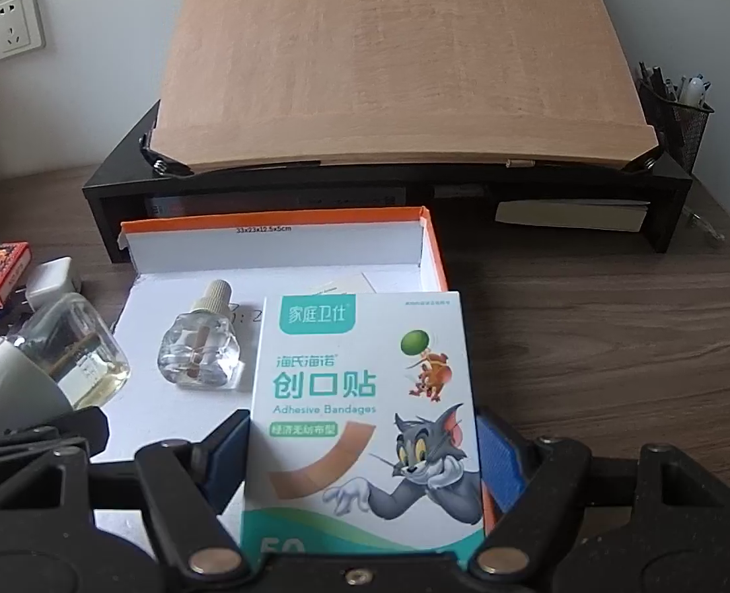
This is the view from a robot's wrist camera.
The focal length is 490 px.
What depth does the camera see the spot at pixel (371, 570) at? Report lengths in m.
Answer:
0.056m
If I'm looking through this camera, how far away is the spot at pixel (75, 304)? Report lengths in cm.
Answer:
17.2cm
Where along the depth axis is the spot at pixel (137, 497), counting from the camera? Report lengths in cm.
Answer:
8.2cm
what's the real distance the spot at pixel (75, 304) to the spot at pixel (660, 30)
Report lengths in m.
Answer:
0.609m
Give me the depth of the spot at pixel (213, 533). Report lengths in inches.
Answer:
2.4in
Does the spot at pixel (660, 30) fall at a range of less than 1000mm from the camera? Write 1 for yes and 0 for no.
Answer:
1
